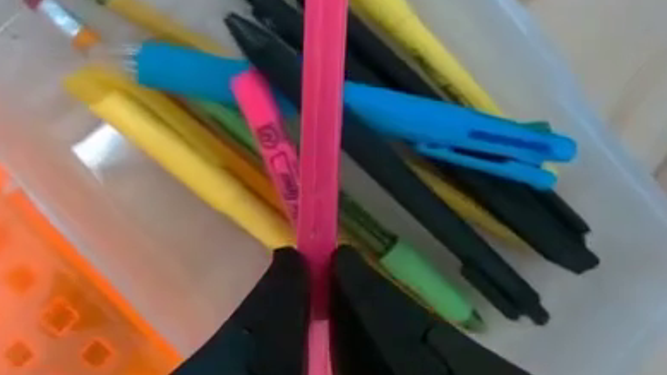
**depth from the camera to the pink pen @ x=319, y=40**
0.094m from the camera.

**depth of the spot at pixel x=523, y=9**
0.200m from the camera.

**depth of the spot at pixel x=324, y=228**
0.102m from the camera.

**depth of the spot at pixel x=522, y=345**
0.203m from the camera.

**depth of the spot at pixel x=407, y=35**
0.180m from the camera.

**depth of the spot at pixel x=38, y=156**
0.165m from the camera.

